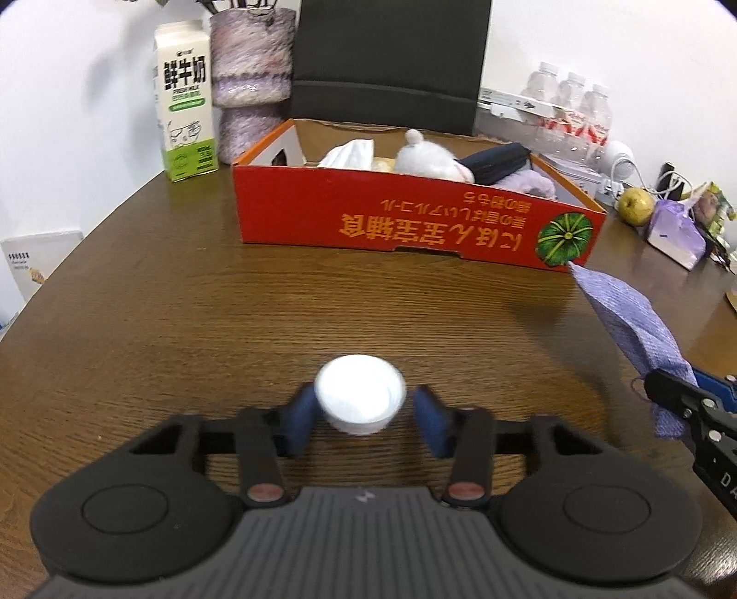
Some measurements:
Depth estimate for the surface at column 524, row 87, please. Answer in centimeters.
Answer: 47.1cm.
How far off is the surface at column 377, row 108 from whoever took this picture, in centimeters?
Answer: 40.8cm.
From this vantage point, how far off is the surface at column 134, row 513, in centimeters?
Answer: 4.4cm.
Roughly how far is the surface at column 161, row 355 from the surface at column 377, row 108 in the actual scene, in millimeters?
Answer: 399mm.
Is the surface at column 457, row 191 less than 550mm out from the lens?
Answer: Yes.
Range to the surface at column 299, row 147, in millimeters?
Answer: 423mm.
